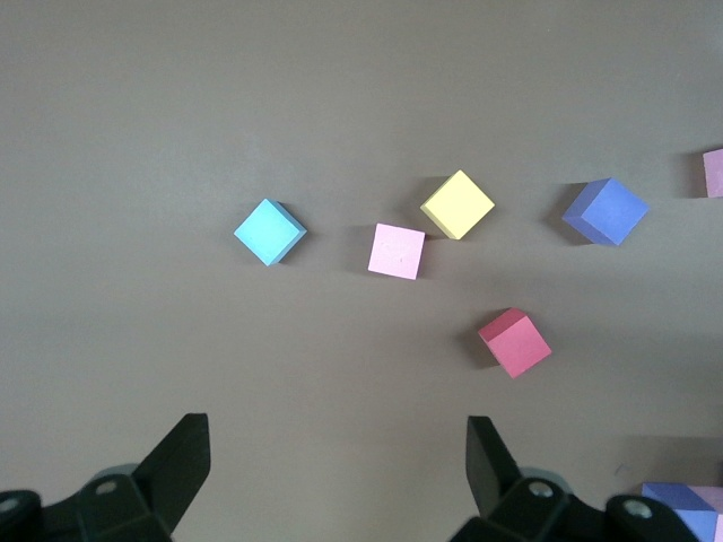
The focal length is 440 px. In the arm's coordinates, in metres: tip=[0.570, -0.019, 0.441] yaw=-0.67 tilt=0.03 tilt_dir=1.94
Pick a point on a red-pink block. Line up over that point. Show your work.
Red-pink block: pixel (513, 339)
Spot straight below the gripper: (367, 297)
Offset right in the picture ≈ 0.184 m
Offset up in the picture ≈ -0.050 m
Picture right, in the arm's axes = (cos(yaw), sin(yaw)) = (cos(-0.67), sin(-0.67)) = (0.784, -0.621)
Picture up, in the arm's axes = (-sin(yaw), cos(yaw)) = (0.621, 0.784)
Move = offset right × picture right + offset up × picture up = 0.184 × (0.784, -0.621) + (-0.050) × (0.621, 0.784) = (0.113, -0.153) m
Target = tip + move = (0.570, -0.019) + (0.113, -0.153) = (0.683, -0.172) m
Length of the move = √(0.113² + (-0.153)²) = 0.190 m
Lined up already (within 0.02 m)? 0.190 ≥ 0.02, so no
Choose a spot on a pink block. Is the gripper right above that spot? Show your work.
Pink block: pixel (398, 245)
Spot straight below the gripper: (367, 297)
Offset right in the picture ≈ 0.040 m
Offset up in the picture ≈ 0.071 m
Picture right, in the arm's axes = (cos(yaw), sin(yaw)) = (cos(-0.67), sin(-0.67)) = (0.784, -0.621)
Picture up, in the arm's axes = (-sin(yaw), cos(yaw)) = (0.621, 0.784)
Move = offset right × picture right + offset up × picture up = 0.040 × (0.784, -0.621) + 0.071 × (0.621, 0.784) = (0.075, 0.031) m
Target = tip + move = (0.570, -0.019) + (0.075, 0.031) = (0.645, 0.012) m
Length of the move = √(0.075² + 0.031²) = 0.081 m
Lined up (within 0.02 m)? 0.081 ≥ 0.02, so no
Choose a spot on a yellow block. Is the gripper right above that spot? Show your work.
Yellow block: pixel (458, 206)
Spot straight below the gripper: (367, 297)
Offset right in the picture ≈ 0.114 m
Offset up in the picture ≈ 0.117 m
Picture right, in the arm's axes = (cos(yaw), sin(yaw)) = (cos(-0.67), sin(-0.67)) = (0.784, -0.621)
Picture up, in the arm's axes = (-sin(yaw), cos(yaw)) = (0.621, 0.784)
Move = offset right × picture right + offset up × picture up = 0.114 × (0.784, -0.621) + 0.117 × (0.621, 0.784) = (0.162, 0.021) m
Target = tip + move = (0.570, -0.019) + (0.162, 0.021) = (0.732, 0.002) m
Length of the move = √(0.162² + 0.021²) = 0.163 m
Lined up (within 0.02 m)? 0.163 ≥ 0.02, so no
